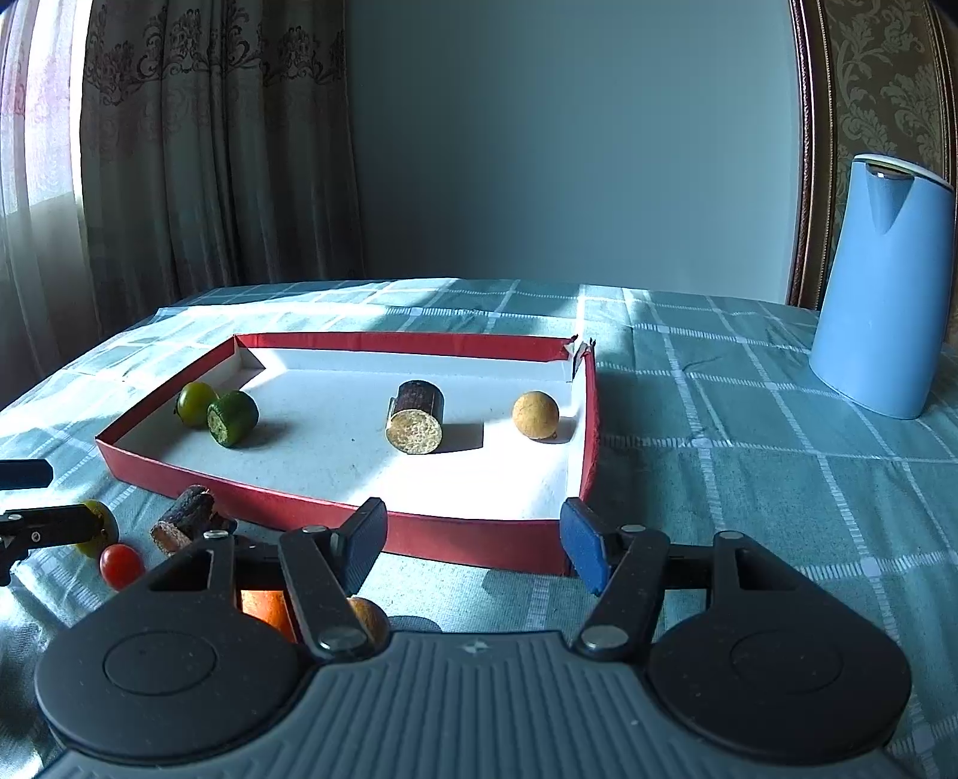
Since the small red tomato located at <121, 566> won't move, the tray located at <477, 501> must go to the left in the image to meet it.
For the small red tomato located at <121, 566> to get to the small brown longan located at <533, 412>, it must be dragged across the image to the right.
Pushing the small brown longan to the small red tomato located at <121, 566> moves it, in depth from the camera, closer
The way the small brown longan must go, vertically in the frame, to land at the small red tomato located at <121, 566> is down.
